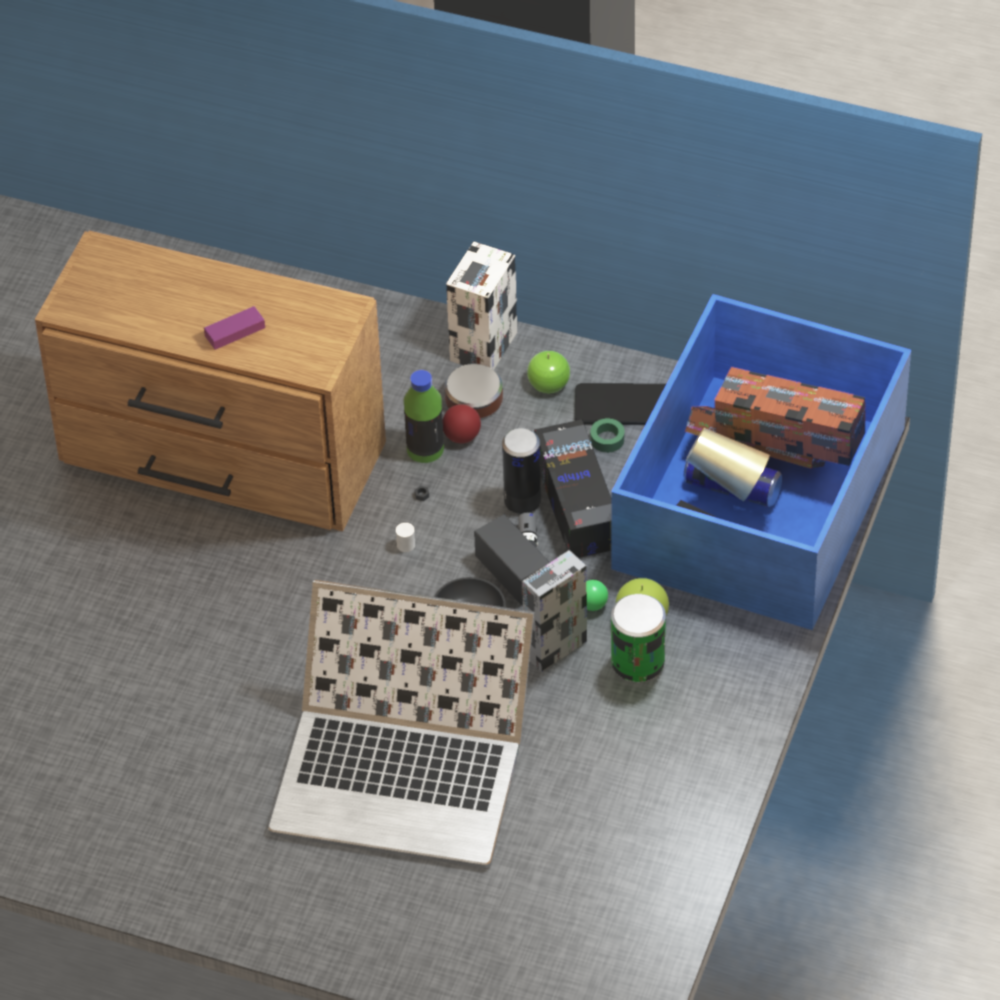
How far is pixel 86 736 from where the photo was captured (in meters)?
5.177

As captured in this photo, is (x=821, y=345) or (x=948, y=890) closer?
(x=821, y=345)

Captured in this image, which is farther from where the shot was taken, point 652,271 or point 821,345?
point 652,271

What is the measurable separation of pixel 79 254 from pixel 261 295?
0.275 m

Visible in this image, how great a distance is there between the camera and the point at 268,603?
531.9 centimetres

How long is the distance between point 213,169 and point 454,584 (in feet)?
3.478

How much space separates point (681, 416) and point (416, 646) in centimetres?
58.7

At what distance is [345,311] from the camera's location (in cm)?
526.8

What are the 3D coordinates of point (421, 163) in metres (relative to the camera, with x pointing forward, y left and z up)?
(5.868, 0.122, 0.522)

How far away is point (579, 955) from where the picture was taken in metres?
4.928

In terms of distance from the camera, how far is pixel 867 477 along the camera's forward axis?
5332 mm

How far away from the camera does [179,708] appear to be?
204.87 inches

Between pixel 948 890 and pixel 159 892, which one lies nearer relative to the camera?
pixel 159 892

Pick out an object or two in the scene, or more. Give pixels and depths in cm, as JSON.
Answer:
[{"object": "block", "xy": [234, 327], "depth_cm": 522.8}, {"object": "can", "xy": [474, 389], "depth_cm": 552.4}]

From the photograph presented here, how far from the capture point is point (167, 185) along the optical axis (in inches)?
240.79

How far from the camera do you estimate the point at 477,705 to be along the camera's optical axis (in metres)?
5.133

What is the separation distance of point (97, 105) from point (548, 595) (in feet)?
4.534

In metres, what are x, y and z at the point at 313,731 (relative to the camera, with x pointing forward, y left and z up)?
(5.157, 0.254, -0.315)
